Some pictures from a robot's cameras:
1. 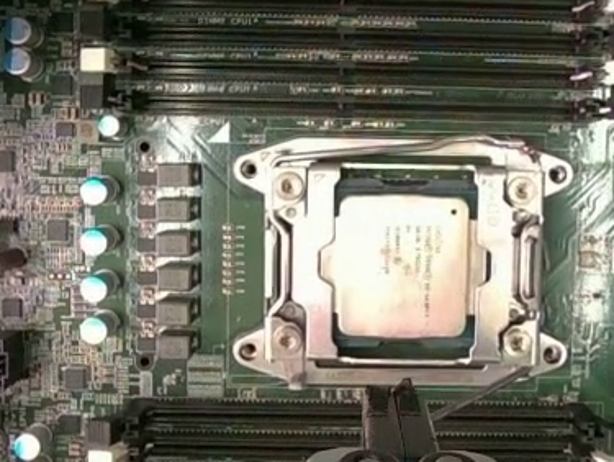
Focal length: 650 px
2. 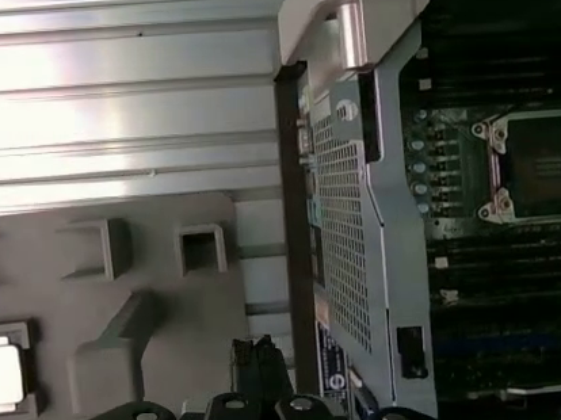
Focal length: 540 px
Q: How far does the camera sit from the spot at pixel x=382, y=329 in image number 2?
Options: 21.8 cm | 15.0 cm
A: 21.8 cm
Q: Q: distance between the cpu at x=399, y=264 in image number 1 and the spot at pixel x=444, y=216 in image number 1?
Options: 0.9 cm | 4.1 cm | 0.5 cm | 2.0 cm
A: 2.0 cm
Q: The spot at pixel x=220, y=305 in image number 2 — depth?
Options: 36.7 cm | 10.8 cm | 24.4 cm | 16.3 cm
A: 36.7 cm
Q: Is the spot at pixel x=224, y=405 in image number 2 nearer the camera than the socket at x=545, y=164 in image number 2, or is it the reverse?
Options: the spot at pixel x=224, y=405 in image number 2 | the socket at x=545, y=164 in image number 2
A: the spot at pixel x=224, y=405 in image number 2
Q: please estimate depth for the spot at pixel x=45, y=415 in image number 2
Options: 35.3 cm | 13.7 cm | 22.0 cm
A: 35.3 cm
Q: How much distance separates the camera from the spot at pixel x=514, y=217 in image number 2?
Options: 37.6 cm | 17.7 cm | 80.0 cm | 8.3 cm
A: 37.6 cm
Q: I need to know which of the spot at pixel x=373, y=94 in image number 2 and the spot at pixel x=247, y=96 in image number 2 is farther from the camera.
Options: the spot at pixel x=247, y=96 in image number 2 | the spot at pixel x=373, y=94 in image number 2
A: the spot at pixel x=247, y=96 in image number 2
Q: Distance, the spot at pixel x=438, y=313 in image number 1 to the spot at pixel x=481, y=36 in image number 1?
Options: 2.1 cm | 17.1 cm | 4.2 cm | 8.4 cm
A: 8.4 cm
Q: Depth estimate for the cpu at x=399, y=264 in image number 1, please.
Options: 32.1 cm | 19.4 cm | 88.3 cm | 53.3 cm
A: 19.4 cm
